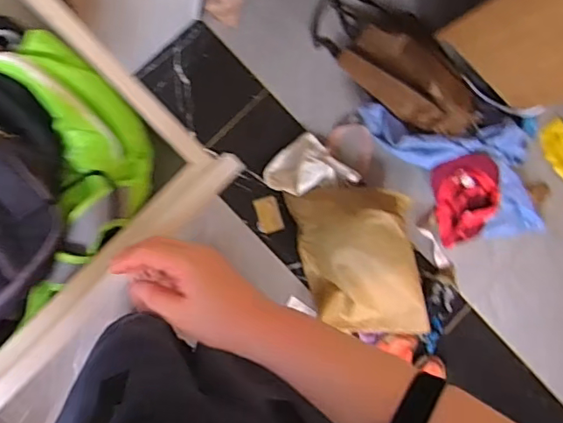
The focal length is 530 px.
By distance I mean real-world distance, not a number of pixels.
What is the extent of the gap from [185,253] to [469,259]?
131.0 centimetres

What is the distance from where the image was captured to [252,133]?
139.1 centimetres

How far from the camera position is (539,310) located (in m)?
1.623

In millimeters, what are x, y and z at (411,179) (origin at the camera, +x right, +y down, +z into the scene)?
(357, -95, 1521)

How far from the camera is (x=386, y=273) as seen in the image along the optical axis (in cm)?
138.2

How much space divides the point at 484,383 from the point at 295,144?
839mm

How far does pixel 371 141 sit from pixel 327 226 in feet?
0.854

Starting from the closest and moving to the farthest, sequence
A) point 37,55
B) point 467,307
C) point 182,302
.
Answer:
point 182,302 < point 37,55 < point 467,307

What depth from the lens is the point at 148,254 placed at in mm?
438

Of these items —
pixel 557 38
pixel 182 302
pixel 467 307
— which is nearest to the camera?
pixel 182 302

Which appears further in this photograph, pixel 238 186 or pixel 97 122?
pixel 238 186

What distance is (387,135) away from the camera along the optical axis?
142.1 centimetres

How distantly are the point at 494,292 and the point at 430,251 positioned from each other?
9.77 inches

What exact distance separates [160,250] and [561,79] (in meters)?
1.205

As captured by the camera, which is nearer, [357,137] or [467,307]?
[357,137]

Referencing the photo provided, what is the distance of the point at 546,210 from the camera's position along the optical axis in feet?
5.276

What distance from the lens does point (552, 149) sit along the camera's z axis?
5.385ft

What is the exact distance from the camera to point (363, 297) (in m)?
1.382

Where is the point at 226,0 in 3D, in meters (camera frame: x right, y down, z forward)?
(-0.138, -0.528, 1.276)

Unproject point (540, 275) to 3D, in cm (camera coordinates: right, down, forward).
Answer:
(72.5, 17.1, 159.1)

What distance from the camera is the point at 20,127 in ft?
1.873

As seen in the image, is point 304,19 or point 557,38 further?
point 304,19
